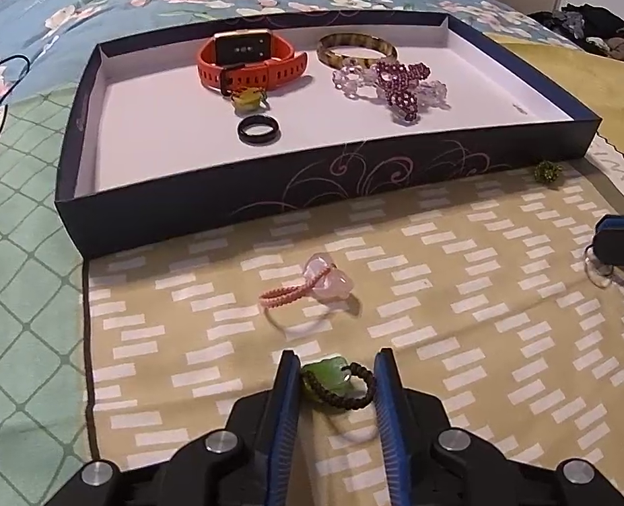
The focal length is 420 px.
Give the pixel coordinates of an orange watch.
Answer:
[250,60]

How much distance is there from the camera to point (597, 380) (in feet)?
0.420

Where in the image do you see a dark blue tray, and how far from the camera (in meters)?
[223, 215], 0.168 meters

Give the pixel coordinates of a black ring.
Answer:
(258,131)

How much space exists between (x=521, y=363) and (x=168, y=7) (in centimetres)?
62.5

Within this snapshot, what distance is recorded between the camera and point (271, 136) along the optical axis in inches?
8.34

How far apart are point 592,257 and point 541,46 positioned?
1.029ft

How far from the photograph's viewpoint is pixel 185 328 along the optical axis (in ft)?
0.459

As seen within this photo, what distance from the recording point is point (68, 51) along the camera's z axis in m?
0.432

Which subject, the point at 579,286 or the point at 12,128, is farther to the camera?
the point at 12,128

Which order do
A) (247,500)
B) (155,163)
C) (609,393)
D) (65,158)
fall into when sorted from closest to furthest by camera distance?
(247,500)
(609,393)
(65,158)
(155,163)

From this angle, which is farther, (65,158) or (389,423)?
(65,158)

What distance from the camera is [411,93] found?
0.235 meters

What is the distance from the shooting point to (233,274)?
0.515ft

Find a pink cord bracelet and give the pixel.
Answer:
(314, 285)

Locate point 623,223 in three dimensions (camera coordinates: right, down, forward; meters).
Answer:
(0.142, -0.014, 0.151)

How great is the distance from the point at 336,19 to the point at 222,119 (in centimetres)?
15.0

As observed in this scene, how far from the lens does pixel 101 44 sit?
0.247 meters

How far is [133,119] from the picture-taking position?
0.227 metres

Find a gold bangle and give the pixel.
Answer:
(356, 48)

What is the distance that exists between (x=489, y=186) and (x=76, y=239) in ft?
0.645

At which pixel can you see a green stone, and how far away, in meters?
(334, 383), 0.122 meters

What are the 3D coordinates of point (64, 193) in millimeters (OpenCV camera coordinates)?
(-98, -24, 143)
